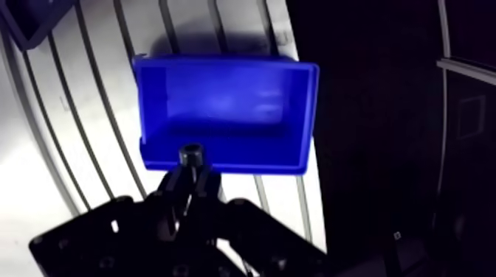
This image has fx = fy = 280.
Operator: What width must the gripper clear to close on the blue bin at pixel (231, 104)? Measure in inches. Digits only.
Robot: 4.0
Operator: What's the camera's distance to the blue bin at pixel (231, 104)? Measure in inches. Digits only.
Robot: 12.1
